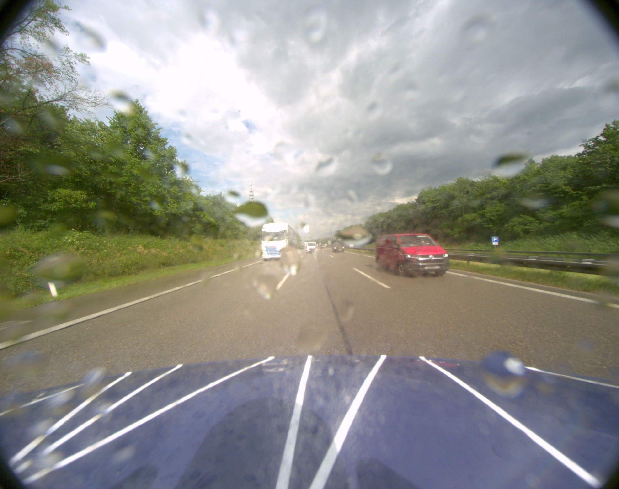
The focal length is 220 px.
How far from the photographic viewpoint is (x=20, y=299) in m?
8.17

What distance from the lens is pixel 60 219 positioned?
14.0 metres

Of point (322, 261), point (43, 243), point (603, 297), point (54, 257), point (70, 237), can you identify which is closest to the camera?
point (603, 297)

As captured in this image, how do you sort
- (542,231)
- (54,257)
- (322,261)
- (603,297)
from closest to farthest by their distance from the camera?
(603,297) → (54,257) → (322,261) → (542,231)

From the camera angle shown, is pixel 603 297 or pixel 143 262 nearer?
pixel 603 297

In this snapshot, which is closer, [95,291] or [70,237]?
[95,291]

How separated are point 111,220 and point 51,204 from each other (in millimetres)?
3296

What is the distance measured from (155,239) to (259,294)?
760 inches

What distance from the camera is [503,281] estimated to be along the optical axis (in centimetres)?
829

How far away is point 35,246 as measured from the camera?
10297 mm

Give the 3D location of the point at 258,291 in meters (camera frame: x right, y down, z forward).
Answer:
(-1.94, 1.63, 8.00)

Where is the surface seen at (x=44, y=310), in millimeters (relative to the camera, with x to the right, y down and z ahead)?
(-7847, 1883, 6395)

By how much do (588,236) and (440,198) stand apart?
32.2 meters

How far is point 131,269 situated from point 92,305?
8.07 metres

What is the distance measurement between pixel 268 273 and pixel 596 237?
38674 mm

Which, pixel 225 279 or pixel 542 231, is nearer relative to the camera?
pixel 225 279

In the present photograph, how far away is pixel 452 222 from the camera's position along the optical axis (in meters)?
55.9

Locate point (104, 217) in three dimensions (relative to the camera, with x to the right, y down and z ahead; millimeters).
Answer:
(-17179, -2439, 18089)

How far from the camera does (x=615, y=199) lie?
2919cm

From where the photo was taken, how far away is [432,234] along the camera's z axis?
2427 inches

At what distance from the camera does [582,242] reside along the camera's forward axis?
26.1 m

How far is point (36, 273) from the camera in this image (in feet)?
30.1

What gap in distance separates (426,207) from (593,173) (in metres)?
33.0
